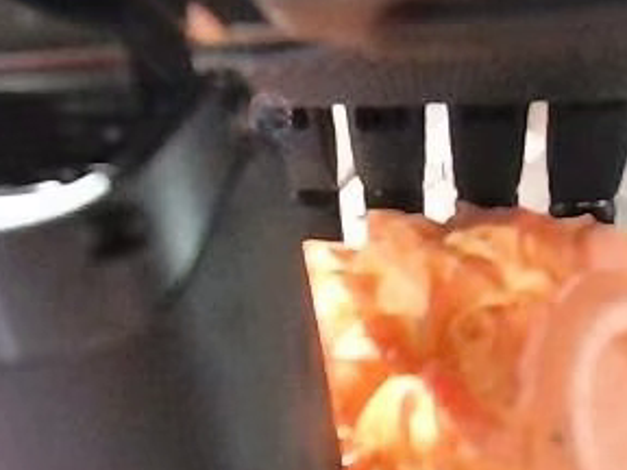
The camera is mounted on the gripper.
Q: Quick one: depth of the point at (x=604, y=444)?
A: 3.3 in
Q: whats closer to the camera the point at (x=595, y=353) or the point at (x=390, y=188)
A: the point at (x=595, y=353)
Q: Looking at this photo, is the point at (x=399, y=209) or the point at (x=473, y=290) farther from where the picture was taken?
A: the point at (x=399, y=209)
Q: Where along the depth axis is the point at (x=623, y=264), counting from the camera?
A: 3.8 in
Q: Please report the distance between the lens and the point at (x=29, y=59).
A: 2.2 in
